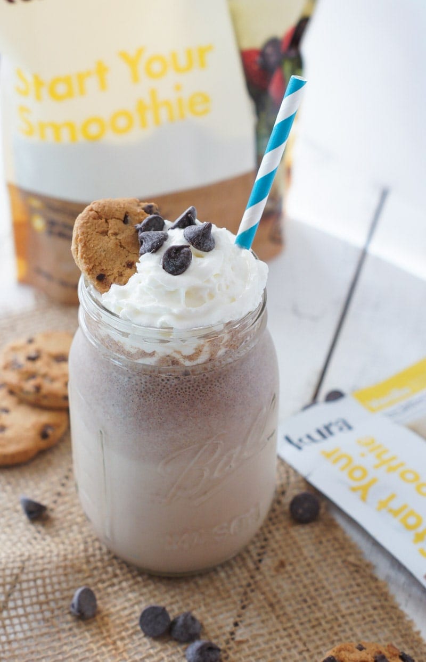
Operator: Hey, how wide's the glass mason jar at x=172, y=435?
[a] 4.3 cm [b] 8.4 cm [c] 2.2 cm
Robot: [b]
Operator: Determine the physical width of the chocolate chip cookie at x=109, y=239.
[a] 3.6 cm [b] 7.0 cm
Robot: [a]
Operator: how long is the jar rim actually, not in the image
[a] 6.6 cm [b] 11.6 cm
Robot: [a]
Operator: What does the blue and white striped straw at x=269, y=162 measure across? [centimetres]
Robot: 0.7 cm
